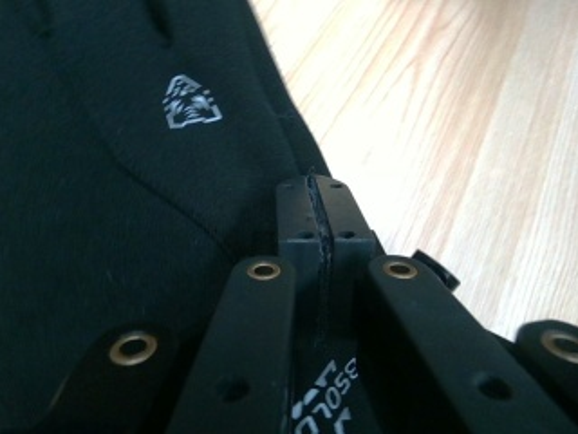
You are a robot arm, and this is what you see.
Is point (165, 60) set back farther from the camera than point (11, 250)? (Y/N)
Y

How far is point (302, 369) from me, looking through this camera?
9.1 centimetres

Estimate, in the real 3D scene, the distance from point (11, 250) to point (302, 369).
7.0 centimetres

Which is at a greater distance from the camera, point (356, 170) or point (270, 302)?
Point (356, 170)

